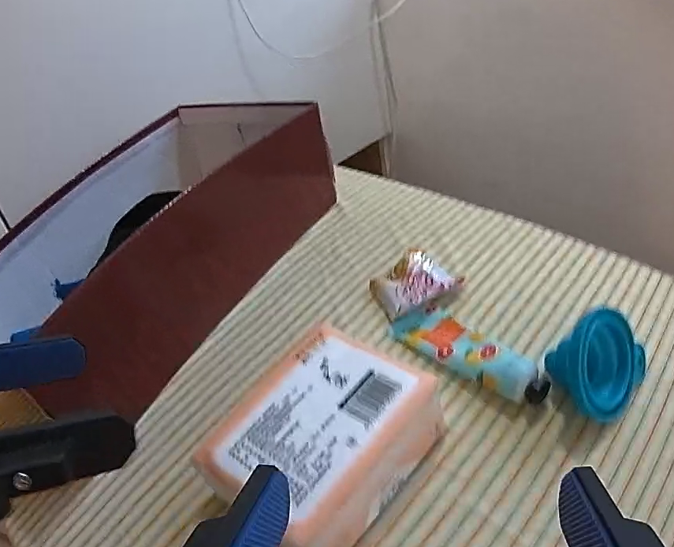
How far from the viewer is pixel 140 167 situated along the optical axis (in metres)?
0.466

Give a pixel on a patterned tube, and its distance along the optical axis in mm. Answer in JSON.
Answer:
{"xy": [471, 355], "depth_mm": 273}

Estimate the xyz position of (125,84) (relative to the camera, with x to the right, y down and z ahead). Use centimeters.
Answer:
(-25.0, -22.3, 50.0)

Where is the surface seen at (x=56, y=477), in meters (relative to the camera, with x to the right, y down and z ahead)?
(-0.077, 0.049, 0.106)

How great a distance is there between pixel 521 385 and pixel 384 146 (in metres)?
0.687

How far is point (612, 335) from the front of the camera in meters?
0.240

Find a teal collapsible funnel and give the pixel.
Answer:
[597, 363]

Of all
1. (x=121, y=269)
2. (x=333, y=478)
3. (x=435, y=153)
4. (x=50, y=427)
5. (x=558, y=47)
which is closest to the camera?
(x=50, y=427)

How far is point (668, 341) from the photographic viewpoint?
0.862 feet

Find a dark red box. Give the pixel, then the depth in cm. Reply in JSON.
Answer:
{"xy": [206, 288], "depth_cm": 34.0}

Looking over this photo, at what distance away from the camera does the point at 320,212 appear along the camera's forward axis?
0.439m

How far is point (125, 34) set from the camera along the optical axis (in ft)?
1.553

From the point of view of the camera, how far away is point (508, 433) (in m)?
0.243

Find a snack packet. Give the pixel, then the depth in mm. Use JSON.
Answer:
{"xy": [415, 284], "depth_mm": 332}

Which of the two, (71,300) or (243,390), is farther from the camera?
(243,390)

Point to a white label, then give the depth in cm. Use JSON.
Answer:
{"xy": [322, 442], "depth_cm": 21.4}

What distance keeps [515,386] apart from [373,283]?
134 millimetres

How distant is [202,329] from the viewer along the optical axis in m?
0.344

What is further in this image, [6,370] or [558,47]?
[558,47]

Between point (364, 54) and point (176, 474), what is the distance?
2.236ft

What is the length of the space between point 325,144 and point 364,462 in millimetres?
289

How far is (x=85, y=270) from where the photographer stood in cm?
43.7
